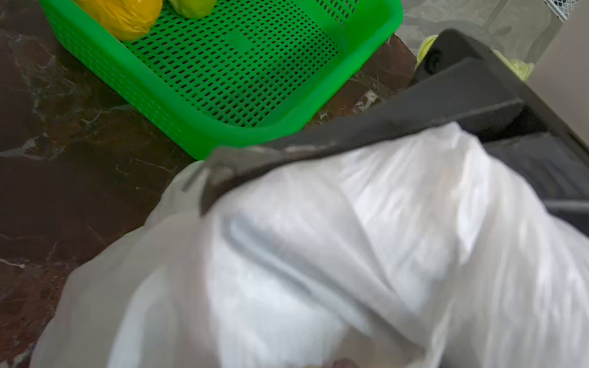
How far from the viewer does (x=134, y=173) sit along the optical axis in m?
0.325

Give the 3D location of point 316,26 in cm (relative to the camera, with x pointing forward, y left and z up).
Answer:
(51.8, -3.6, 21.6)

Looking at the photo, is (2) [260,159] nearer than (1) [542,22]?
Yes

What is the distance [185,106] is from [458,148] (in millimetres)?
228

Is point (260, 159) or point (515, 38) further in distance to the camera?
point (515, 38)

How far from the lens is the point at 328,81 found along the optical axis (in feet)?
1.060

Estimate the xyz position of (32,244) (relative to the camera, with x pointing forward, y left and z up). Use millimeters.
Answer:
(276, 179, -40)

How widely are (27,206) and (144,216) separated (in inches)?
2.90

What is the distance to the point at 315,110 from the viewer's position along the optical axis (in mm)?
303

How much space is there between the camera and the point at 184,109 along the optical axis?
258mm

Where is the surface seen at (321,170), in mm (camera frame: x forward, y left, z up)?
(63, -5, 2)

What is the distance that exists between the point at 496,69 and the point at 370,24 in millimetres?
434

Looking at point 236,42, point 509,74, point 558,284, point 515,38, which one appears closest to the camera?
point 558,284

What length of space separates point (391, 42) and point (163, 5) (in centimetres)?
35.8

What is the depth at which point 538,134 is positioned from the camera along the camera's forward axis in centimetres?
8.0

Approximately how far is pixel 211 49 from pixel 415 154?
39.4cm

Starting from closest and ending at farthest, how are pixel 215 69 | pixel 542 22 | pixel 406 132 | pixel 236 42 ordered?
pixel 406 132 < pixel 215 69 < pixel 236 42 < pixel 542 22

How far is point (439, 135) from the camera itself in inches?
2.57

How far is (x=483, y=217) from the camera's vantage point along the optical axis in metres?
0.056

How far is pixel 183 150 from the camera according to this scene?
351 millimetres

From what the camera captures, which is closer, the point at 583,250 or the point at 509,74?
the point at 583,250

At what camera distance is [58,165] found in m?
0.307

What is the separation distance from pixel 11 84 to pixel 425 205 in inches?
14.59
